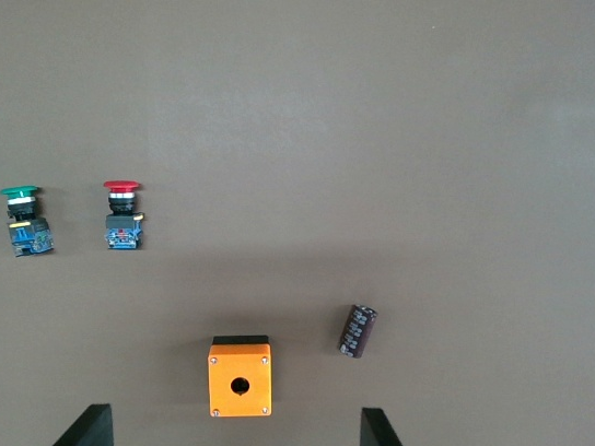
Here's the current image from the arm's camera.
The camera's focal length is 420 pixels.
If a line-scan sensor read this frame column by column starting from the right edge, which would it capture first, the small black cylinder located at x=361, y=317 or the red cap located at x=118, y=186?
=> the small black cylinder
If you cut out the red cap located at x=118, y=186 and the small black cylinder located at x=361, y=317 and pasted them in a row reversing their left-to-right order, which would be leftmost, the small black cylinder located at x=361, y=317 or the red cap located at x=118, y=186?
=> the small black cylinder
